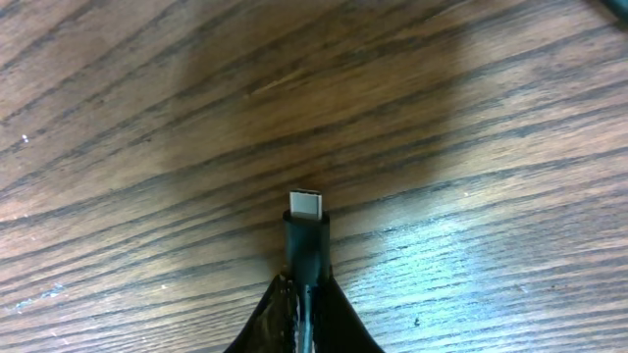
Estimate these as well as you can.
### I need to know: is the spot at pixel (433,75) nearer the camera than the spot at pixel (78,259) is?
Yep

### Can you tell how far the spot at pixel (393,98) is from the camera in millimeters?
Somewhere near 71 millimeters.

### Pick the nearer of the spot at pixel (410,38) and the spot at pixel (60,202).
The spot at pixel (410,38), I think.

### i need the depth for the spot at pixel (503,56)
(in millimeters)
Roughly 65 millimeters from the viewpoint.

